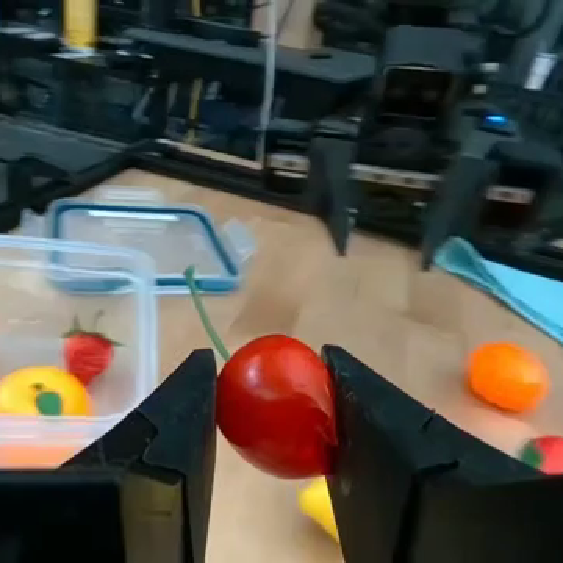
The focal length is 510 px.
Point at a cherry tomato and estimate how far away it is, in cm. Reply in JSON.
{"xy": [276, 402], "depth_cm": 9.0}
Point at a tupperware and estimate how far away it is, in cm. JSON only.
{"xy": [5, 438], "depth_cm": 20.2}
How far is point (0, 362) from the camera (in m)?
0.329
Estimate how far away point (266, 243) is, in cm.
56.5
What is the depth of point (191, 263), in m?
0.479
